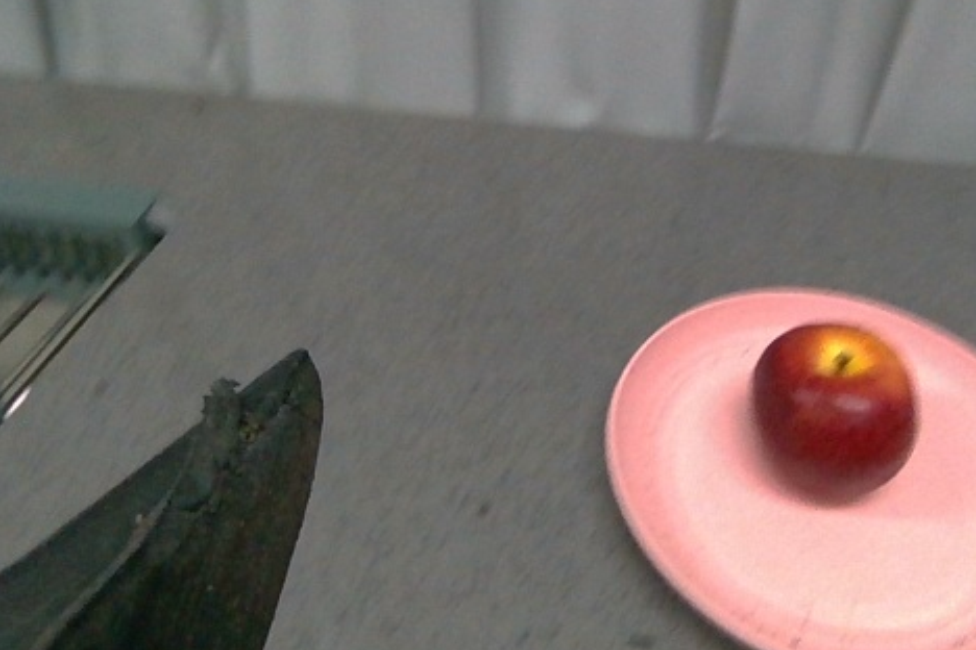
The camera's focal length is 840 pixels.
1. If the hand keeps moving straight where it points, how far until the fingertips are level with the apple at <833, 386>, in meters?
0.207m.
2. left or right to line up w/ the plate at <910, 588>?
Right.
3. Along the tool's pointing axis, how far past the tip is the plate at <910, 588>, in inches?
6.1in.
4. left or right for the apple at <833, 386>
Right.
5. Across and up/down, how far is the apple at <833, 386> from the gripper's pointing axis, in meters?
Right by 0.106m; down by 0.193m.
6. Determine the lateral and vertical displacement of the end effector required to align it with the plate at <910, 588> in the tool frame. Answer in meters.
Right by 0.139m; down by 0.267m.
